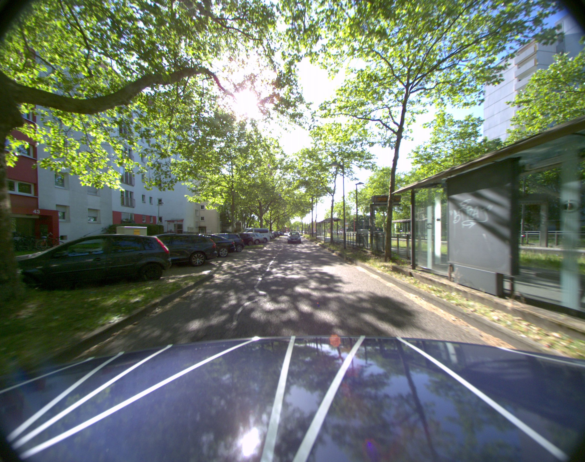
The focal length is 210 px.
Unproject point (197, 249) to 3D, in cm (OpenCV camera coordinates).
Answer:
(-432, 71, 925)

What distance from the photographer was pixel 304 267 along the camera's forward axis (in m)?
9.42

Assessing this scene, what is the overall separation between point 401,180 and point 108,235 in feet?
120

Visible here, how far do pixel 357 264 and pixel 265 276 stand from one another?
4018mm

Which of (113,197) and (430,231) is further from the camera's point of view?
(113,197)

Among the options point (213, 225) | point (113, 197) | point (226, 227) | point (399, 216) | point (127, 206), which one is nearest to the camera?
point (113, 197)

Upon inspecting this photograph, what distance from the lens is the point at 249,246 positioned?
20082 millimetres

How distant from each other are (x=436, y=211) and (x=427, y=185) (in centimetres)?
123

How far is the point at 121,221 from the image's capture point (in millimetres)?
23938

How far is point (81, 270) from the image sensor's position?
5.22 m

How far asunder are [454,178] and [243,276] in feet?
23.0

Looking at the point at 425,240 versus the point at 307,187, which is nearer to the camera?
the point at 425,240

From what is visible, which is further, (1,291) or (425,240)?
(425,240)

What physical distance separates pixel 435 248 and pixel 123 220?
30.2 metres

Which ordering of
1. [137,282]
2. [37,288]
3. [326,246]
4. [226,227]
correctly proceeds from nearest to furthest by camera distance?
1. [37,288]
2. [137,282]
3. [326,246]
4. [226,227]

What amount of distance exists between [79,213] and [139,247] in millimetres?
19443

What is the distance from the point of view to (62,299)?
4512 mm

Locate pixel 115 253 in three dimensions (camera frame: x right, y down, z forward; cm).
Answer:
(-498, 57, 576)

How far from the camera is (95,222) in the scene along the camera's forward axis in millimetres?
20599

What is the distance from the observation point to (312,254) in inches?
574

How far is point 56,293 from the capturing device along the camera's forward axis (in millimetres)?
5527

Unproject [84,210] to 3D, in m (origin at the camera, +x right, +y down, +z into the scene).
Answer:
(-19.47, -2.14, 19.11)

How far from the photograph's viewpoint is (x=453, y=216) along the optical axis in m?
4.31
